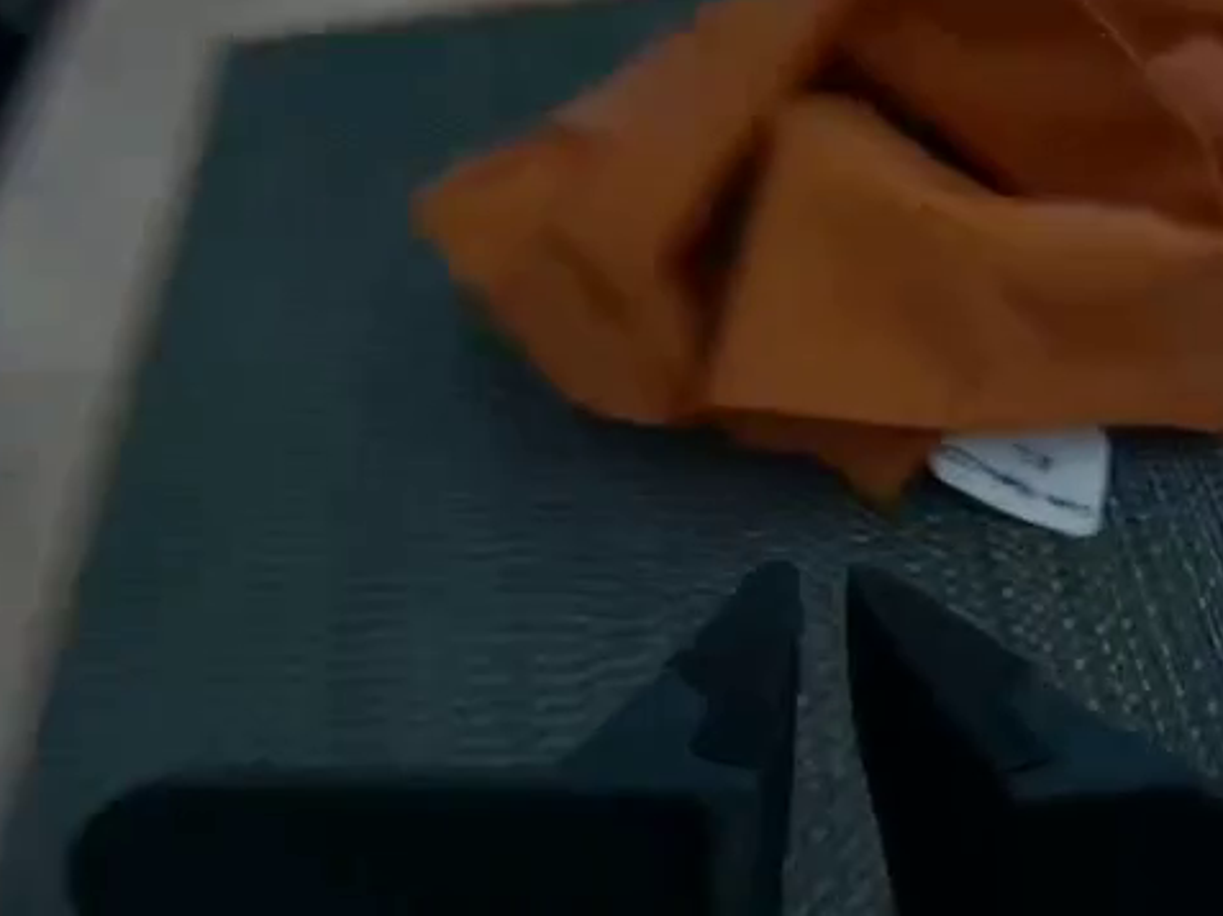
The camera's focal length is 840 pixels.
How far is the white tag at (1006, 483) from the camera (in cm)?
23.0
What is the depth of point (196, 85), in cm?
32.5
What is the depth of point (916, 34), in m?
0.208
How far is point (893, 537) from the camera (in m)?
0.221
